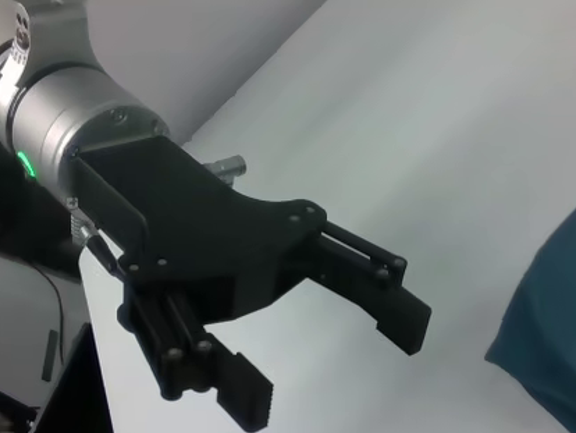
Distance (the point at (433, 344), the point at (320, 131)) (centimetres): 25.3
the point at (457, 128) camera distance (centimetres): 50.4
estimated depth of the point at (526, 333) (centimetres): 36.6
